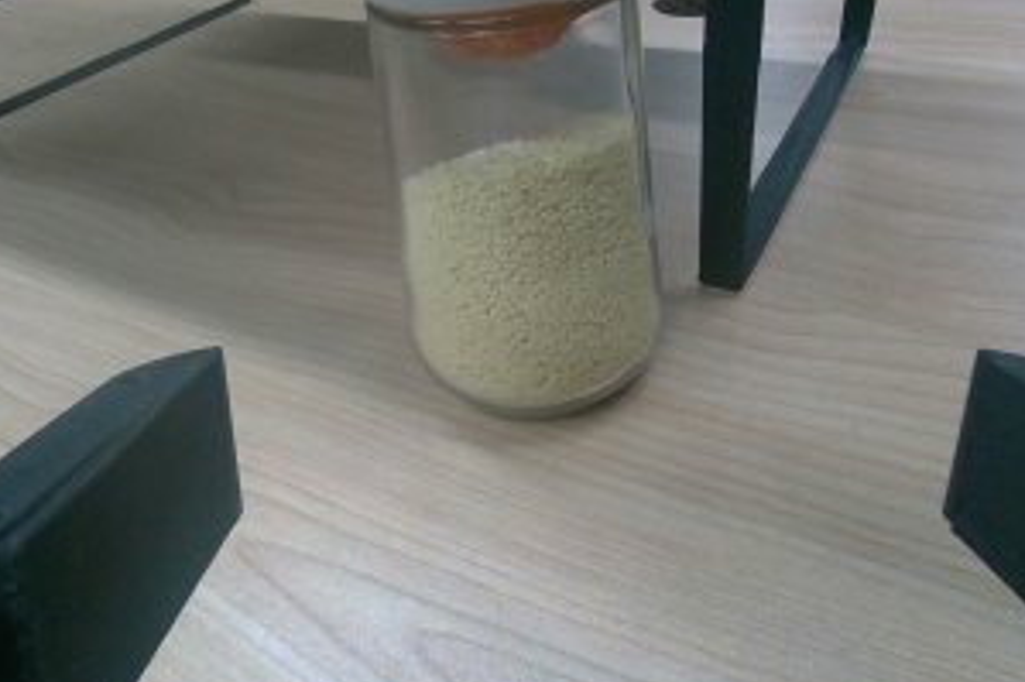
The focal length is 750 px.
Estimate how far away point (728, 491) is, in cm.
16.5
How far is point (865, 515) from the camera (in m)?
0.158
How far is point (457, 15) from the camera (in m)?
0.126
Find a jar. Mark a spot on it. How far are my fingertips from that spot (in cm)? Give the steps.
Where the fingertips would meet: pixel (581, 379), depth ≈ 11.2 cm
Jar: pixel (505, 77), depth ≈ 13.5 cm
Forward = object depth − fingertip depth = 13.5 − 11.2 = 2.3 cm
Right of the fingertips ≈ -1.2 cm
Down from the fingertips ≈ -5.3 cm
Total distance = √(forward² + right² + down²) = √(2.3² + (-1.2)² + (-5.3)²) = 5.9 cm
